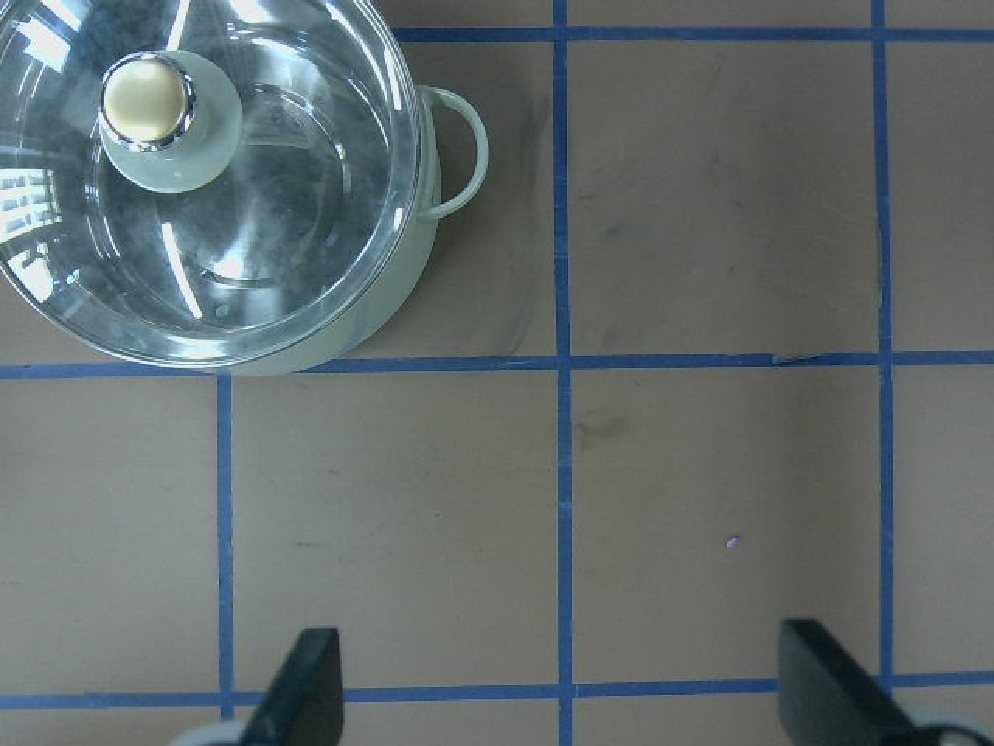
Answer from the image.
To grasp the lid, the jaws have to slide left.
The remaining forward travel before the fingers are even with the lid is 19.9 cm.
